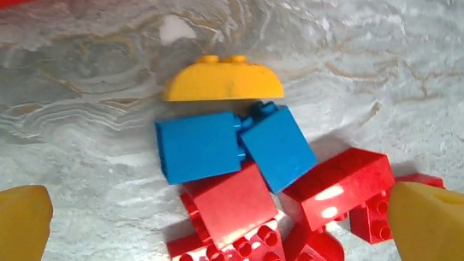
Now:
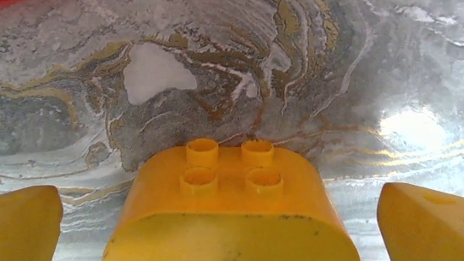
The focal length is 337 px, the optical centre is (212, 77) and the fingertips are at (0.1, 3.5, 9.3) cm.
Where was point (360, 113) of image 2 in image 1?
[270, 49]
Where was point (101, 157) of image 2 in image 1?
[144, 77]
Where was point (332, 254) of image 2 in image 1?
[270, 83]
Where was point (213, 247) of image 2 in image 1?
[222, 83]
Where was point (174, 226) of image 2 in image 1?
[204, 73]
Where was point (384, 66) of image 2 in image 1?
[277, 27]
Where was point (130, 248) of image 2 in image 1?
[184, 85]
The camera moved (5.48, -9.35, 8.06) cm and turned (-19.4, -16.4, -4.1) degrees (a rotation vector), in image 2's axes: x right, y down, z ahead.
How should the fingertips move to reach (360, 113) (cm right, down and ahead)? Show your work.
Match in image 1: (270, 49)
Lens distortion: small
With the camera's turn undone = (270, 49) rotated by (19.4, 16.4, 4.1) degrees = (397, -75)
Parallax in y = -75 - 113 = -188 px
Pixels from centre = -75 - 77 = -152 px
Depth = (focal length * move down - pixels from centre * move ahead) / parallax = (337 * (-9.35) - (-152) * 8.06) / (-188) = (-3150.95 - (-1225.12)) / (-188) = -1925.83 / (-188) = 10.2 cm
Right of the camera = (x - centre x) * depth / focal length = (360 - 212) * 10.2 / 337 = 4.5 cm
Down from the camera = (y - centre y) * depth / focal length = (113 - 77) * 10.2 / 337 = 1.1 cm
Offset = (right, down, depth) - fingertips = (4.5, 1.1, 10.2) - (0.1, 3.5, 9.3) = (4.4, -2.4, 0.9) cm
Would closing now pinch that exact spot? no
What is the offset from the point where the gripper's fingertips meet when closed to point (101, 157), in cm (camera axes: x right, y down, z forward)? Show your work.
Match in image 1: (144, 77)
Lens distortion: small
With the camera's turn undone = (144, 77) rotated by (19.4, 16.4, 4.1) degrees = (246, -43)
Parallax in y = -43 - 157 = -200 px
Pixels from centre = -43 - 77 = -120 px
Depth = (focal length * move down - pixels from centre * move ahead) / parallax = (337 * (-9.35) - (-120) * 8.06) / (-200) = (-3150.95 - (-967.2)) / (-200) = -2183.75 / (-200) = 10.9 cm
Right of the camera = (x - centre x) * depth / focal length = (101 - 212) * 10.9 / 337 = -3.6 cm
Down from the camera = (y - centre y) * depth / focal length = (157 - 77) * 10.9 / 337 = 2.6 cm
Offset = (right, down, depth) - fingertips = (-3.6, 2.6, 10.9) - (0.1, 3.5, 9.3) = (-3.7, -0.9, 1.6) cm
Would closing now pinch that exact spot? no
